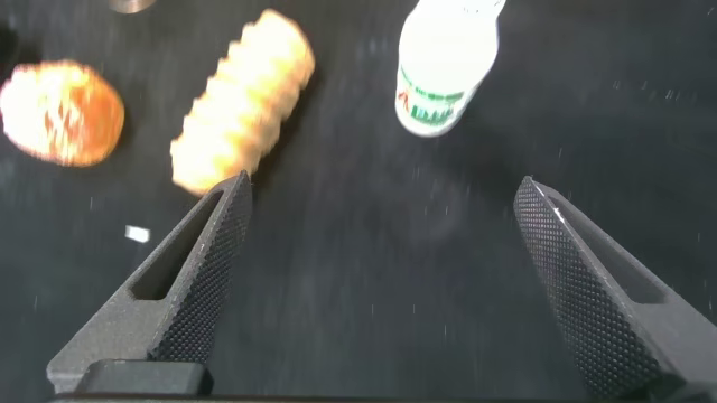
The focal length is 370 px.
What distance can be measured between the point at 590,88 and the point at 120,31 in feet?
1.273

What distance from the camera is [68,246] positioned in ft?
0.983

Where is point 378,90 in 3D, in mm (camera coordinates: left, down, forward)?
(-17, -90, 285)

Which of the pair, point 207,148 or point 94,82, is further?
point 94,82

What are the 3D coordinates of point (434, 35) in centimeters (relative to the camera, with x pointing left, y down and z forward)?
(-3.8, -8.3, 17.8)

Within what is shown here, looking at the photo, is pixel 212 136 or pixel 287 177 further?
pixel 287 177

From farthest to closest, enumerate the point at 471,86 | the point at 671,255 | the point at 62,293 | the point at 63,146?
the point at 62,293
the point at 63,146
the point at 671,255
the point at 471,86

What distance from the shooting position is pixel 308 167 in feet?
0.937

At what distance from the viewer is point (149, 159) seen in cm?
30.0

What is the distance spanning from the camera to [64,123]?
0.263 meters

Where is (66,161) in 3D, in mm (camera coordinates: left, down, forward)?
(247, -37, 307)

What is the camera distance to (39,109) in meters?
0.264

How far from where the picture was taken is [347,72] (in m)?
0.289

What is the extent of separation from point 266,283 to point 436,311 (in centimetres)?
13.0

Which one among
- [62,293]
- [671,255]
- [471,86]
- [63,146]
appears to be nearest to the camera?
[471,86]

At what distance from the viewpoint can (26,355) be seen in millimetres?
294

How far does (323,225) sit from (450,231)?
0.315 ft

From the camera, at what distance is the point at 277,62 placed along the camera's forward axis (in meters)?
0.263

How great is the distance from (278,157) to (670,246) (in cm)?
29.2

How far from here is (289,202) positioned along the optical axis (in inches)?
11.20

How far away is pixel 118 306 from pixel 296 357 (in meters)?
0.218

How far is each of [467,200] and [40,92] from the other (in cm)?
32.6

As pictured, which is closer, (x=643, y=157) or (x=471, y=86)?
(x=471, y=86)
